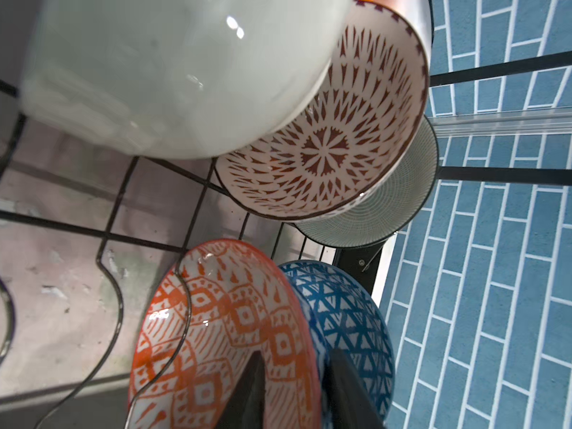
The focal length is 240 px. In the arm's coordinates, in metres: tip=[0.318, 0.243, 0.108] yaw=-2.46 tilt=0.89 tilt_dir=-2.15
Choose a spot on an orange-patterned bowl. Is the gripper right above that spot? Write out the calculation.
Orange-patterned bowl: pixel (211, 326)
Where the gripper would land: (211, 303)
Error right in the image ≈ -0.001 m
Error up in the image ≈ -0.013 m
Image right, in the arm's axes = (cos(yaw), sin(yaw)) = (cos(-2.46), sin(-2.46)) = (-0.777, -0.630)
Image up, in the arm's axes = (-sin(yaw), cos(yaw)) = (0.630, -0.777)
Move = error right × image right + error up × image up = -0.001 × (-0.777, -0.630) + (-0.013) × (0.630, -0.777) = (-0.007, 0.011) m
Target = tip + move = (0.318, 0.243) + (-0.007, 0.011) = (0.311, 0.254) m
Distance to move = √((-0.007)² + 0.011²) = 0.013 m
Lined up (within 0.02 m)? 0.013 < 0.02, so yes
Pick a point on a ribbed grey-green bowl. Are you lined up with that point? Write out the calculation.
Ribbed grey-green bowl: pixel (383, 208)
Where the gripper would land: (211, 303)
Error right in the image ≈ 0.110 m
Error up in the image ≈ 0.042 m
Image right, in the arm's axes = (cos(yaw), sin(yaw)) = (cos(-2.46), sin(-2.46)) = (-0.777, -0.630)
Image up, in the arm's axes = (-sin(yaw), cos(yaw)) = (0.630, -0.777)
Move = error right × image right + error up × image up = 0.110 × (-0.777, -0.630) + 0.042 × (0.630, -0.777) = (-0.059, -0.102) m
Target = tip + move = (0.318, 0.243) + (-0.059, -0.102) = (0.259, 0.141) m
Distance to move = √((-0.059)² + (-0.102)²) = 0.118 m
Lined up (within 0.02 m)? 0.118 ≥ 0.02, so no
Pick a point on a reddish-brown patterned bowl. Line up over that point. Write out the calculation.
Reddish-brown patterned bowl: pixel (328, 149)
Where the gripper would land: (211, 303)
Error right in the image ≈ 0.080 m
Error up in the image ≈ 0.079 m
Image right, in the arm's axes = (cos(yaw), sin(yaw)) = (cos(-2.46), sin(-2.46)) = (-0.777, -0.630)
Image up, in the arm's axes = (-sin(yaw), cos(yaw)) = (0.630, -0.777)
Move = error right × image right + error up × image up = 0.080 × (-0.777, -0.630) + 0.079 × (0.630, -0.777) = (-0.012, -0.112) m
Target = tip + move = (0.318, 0.243) + (-0.012, -0.112) = (0.306, 0.131) m
Distance to move = √((-0.012)² + (-0.112)²) = 0.113 m
Lined up before moving (within 0.02 m)? 0.113 ≥ 0.02, so no
